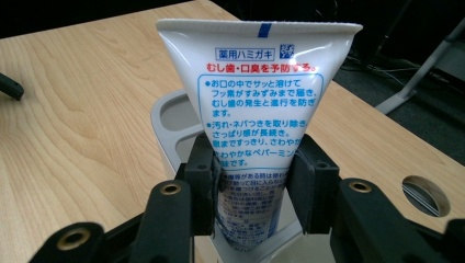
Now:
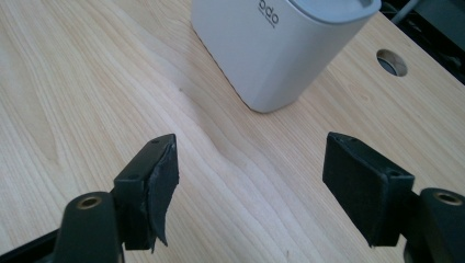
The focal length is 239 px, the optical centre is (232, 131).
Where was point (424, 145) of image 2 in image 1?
out of view
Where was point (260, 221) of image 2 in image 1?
out of view
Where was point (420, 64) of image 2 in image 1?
out of view
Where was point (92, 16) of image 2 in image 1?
[66, 204]
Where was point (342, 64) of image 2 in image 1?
hidden
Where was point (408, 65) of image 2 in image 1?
[448, 194]
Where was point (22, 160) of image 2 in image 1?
out of view
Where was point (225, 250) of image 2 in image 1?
out of view
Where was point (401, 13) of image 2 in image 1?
[422, 71]
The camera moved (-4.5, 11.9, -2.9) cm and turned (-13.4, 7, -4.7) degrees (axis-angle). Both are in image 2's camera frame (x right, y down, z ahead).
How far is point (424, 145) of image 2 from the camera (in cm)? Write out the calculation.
Same point in image 1: out of view, so can't triangulate
Depth by eye: about 27.3 cm
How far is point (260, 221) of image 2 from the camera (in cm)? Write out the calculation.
Same point in image 1: out of view, so can't triangulate
Depth by eye: about 18.8 cm
